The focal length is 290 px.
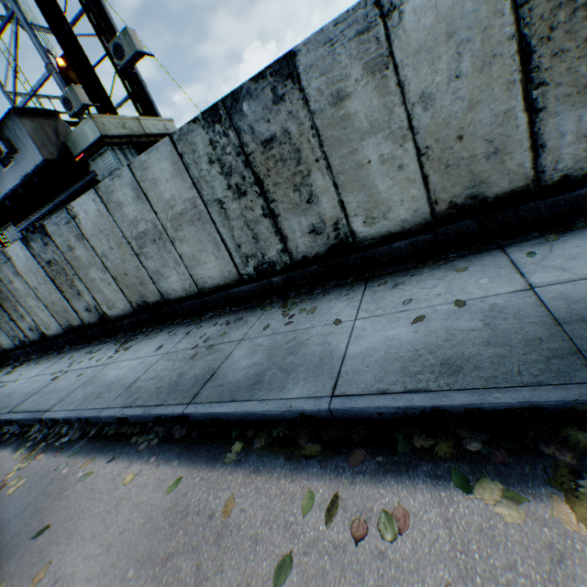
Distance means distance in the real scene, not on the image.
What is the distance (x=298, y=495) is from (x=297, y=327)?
2331 mm

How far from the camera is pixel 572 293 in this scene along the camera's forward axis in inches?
105

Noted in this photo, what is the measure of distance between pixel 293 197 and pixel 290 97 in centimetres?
140

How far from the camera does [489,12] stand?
3.23 metres

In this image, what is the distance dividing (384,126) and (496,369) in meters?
3.39

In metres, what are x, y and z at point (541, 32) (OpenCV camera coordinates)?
(2.68, -2.82, 3.17)

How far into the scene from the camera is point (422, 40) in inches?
138

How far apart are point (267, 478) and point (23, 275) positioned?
1033 cm

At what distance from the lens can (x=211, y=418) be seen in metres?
3.36

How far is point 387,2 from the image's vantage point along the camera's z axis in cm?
346

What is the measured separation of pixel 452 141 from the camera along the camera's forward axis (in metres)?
3.86

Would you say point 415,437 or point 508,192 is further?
point 508,192

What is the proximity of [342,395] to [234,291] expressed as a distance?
13.4 feet

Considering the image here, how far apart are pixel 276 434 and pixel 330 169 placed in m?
3.76

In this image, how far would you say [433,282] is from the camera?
3904 millimetres

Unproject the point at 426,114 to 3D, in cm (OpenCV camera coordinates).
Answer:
(173, -234, 382)

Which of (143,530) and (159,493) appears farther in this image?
(159,493)

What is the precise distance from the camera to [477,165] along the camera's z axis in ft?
12.8

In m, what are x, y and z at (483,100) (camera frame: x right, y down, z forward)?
(2.32, -2.35, 3.57)

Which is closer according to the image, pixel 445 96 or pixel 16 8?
pixel 445 96

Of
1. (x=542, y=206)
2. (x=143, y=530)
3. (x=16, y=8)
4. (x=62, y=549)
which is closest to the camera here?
(x=143, y=530)

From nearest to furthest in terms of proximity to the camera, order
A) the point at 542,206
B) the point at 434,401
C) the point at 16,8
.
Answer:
1. the point at 434,401
2. the point at 542,206
3. the point at 16,8

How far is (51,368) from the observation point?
8.29 m
